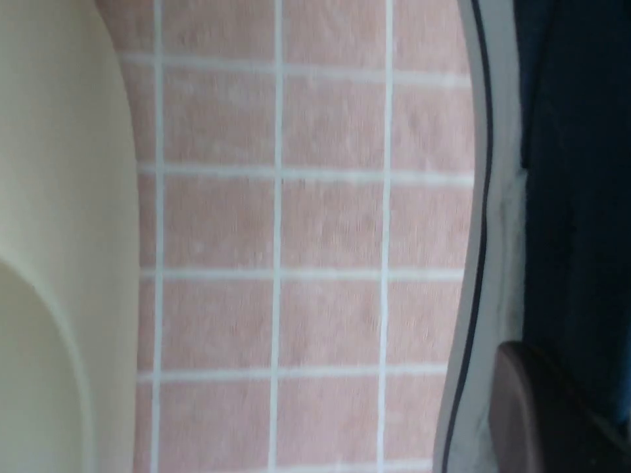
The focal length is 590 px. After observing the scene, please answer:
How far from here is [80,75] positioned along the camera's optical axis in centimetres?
20.4

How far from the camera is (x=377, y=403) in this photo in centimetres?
26.1

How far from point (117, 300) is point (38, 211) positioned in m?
0.048

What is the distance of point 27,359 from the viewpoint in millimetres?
212

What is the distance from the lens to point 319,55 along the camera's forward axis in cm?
25.4

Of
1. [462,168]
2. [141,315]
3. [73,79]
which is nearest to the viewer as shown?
[73,79]

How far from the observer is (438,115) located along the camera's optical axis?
26.6 centimetres

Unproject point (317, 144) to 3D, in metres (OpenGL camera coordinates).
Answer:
(0.001, 0.039, -0.254)

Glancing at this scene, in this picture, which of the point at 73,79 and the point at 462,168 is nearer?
the point at 73,79

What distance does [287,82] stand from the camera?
25.1cm

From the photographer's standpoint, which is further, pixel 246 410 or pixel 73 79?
pixel 246 410

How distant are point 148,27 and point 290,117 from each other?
0.218 feet

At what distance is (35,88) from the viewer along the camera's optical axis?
0.186m

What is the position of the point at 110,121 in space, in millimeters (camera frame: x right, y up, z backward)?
(-74, 42, -216)

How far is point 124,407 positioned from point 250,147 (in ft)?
0.372

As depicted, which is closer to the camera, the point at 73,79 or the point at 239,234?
the point at 73,79

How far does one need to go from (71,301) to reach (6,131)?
0.054 m

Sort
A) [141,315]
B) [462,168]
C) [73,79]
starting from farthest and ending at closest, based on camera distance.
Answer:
[462,168]
[141,315]
[73,79]

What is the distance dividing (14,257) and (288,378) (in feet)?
0.414

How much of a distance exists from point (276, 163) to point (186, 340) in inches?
3.24

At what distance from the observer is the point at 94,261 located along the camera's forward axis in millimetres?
196

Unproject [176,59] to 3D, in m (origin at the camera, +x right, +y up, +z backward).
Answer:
(-0.056, 0.071, -0.242)

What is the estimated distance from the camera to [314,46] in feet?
0.833
